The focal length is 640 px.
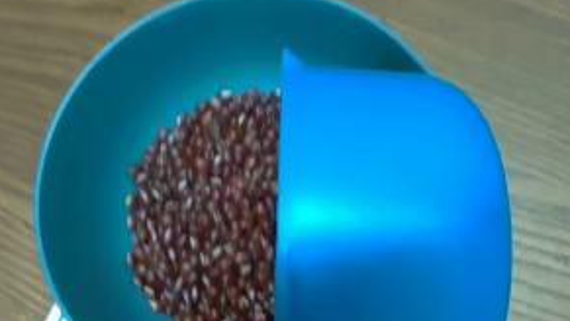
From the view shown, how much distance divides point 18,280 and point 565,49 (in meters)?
0.328

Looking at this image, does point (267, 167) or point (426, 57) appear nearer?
point (267, 167)

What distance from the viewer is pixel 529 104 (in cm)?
34.9

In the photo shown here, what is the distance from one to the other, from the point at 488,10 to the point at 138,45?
210mm

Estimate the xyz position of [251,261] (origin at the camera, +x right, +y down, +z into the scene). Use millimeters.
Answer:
(-14, 44, 278)

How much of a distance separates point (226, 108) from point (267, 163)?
0.123 ft

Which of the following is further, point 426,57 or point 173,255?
point 426,57

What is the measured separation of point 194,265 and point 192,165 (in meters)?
0.048

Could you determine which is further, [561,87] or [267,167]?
[561,87]

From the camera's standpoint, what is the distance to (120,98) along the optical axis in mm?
282

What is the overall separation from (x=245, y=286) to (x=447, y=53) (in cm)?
18.1

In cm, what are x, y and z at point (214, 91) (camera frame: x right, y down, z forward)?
(-3.4, -3.4, 31.1)

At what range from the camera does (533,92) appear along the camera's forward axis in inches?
13.84

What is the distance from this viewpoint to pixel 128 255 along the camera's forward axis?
28.9cm

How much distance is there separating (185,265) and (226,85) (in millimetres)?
89

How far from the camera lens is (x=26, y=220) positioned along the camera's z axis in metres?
0.351

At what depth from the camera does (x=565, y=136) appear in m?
0.343

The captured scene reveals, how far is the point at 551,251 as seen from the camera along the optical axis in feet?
1.070

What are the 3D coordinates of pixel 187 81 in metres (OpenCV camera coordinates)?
(-0.046, -0.037, 0.301)

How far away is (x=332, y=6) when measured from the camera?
262mm

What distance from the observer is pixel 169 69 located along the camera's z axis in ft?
0.951
